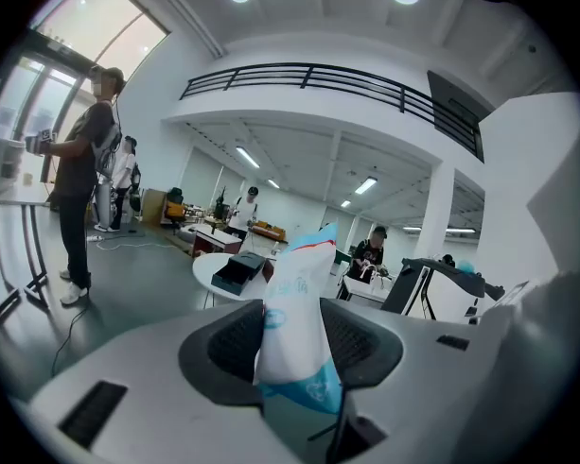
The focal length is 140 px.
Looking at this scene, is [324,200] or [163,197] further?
[324,200]

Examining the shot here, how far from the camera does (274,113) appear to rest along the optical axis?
1746 millimetres

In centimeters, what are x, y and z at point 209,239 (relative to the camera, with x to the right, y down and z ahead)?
(-116.1, 11.2, 190.9)

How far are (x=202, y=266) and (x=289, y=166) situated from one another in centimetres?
463.0

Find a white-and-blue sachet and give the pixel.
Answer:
(297, 298)

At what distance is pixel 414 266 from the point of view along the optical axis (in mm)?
999

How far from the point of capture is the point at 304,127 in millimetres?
2271

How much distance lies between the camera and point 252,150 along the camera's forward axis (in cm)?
397.9

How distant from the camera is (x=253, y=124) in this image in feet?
8.43

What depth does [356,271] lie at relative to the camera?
2189 millimetres

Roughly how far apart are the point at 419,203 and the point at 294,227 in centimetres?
473.0

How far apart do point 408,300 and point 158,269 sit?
267.0cm

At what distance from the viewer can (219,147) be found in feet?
14.97

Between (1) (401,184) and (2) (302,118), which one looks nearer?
(2) (302,118)

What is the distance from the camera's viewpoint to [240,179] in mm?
5754

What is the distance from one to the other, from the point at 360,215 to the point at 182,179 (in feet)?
22.74

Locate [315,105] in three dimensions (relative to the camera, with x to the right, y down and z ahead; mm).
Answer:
(352, -1725, 1549)

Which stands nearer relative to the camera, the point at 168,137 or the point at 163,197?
the point at 168,137
